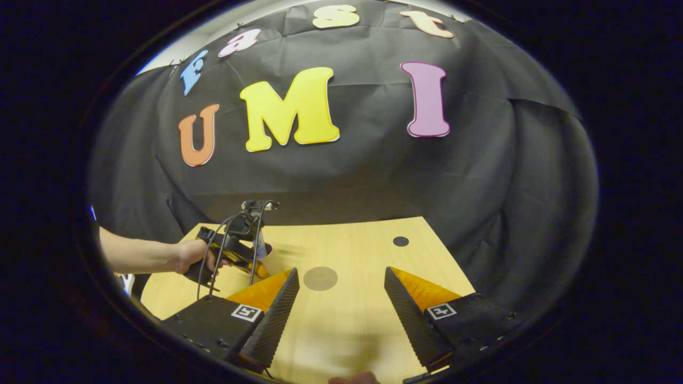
I want to know how far the surface at (x=329, y=322) is from the camera. 27.6 centimeters
I want to know how far the surface at (x=309, y=69) is from the camera. 46.4 centimeters
I want to know how far the surface at (x=405, y=208) is from the camera. 71.3 centimeters
I want to know how far the surface at (x=347, y=231) is from the camera. 59.5 centimeters
I want to know how far the surface at (x=336, y=226) is from the camera. 62.6 centimeters
I want to know how far the surface at (x=223, y=288) is from the camera. 33.6 centimeters
